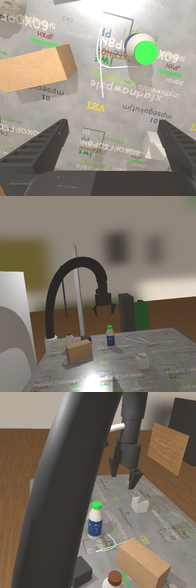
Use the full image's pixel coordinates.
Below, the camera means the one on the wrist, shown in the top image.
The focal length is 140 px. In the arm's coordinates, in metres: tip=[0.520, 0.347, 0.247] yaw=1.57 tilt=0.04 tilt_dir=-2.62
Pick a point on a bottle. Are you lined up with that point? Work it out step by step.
Bottle: pixel (142, 50)
Spot straight below the gripper: (115, 70)
Offset right in the picture ≈ 0.035 m
Offset up in the picture ≈ 0.058 m
Picture right, in the arm's axes = (cos(yaw), sin(yaw)) = (cos(1.57), sin(1.57)) = (0.001, 1.000)
Picture up, in the arm's axes = (-sin(yaw), cos(yaw)) = (-1.000, 0.001)
Move = offset right × picture right + offset up × picture up = 0.035 × (0.001, 1.000) + 0.058 × (-1.000, 0.001) = (-0.058, 0.035) m
Target = tip + move = (0.520, 0.347) + (-0.058, 0.035) = (0.462, 0.382) m
Length of the move = √((-0.058)² + 0.035²) = 0.068 m
Lined up (within 0.02 m)? 0.068 ≥ 0.02, so no
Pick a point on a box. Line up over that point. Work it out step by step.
Box: pixel (34, 69)
Spot straight below the gripper: (115, 70)
Offset right in the picture ≈ -0.143 m
Offset up in the picture ≈ 0.018 m
Picture right, in the arm's axes = (cos(yaw), sin(yaw)) = (cos(1.57), sin(1.57)) = (0.001, 1.000)
Picture up, in the arm's axes = (-sin(yaw), cos(yaw)) = (-1.000, 0.001)
Move = offset right × picture right + offset up × picture up = -0.143 × (0.001, 1.000) + 0.018 × (-1.000, 0.001) = (-0.018, -0.143) m
Target = tip + move = (0.520, 0.347) + (-0.018, -0.143) = (0.502, 0.204) m
Length of the move = √((-0.018)² + (-0.143)²) = 0.144 m
Lined up before moving (within 0.02 m)? 0.144 ≥ 0.02, so no
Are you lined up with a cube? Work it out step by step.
Cube: pixel (153, 146)
Spot straight below the gripper: (115, 70)
Offset right in the picture ≈ 0.097 m
Offset up in the picture ≈ -0.176 m
Picture right, in the arm's axes = (cos(yaw), sin(yaw)) = (cos(1.57), sin(1.57)) = (0.001, 1.000)
Picture up, in the arm's axes = (-sin(yaw), cos(yaw)) = (-1.000, 0.001)
Move = offset right × picture right + offset up × picture up = 0.097 × (0.001, 1.000) + (-0.176) × (-1.000, 0.001) = (0.176, 0.097) m
Target = tip + move = (0.520, 0.347) + (0.176, 0.097) = (0.696, 0.444) m
Length of the move = √(0.176² + 0.097²) = 0.201 m
Lined up (within 0.02 m)? 0.201 ≥ 0.02, so no
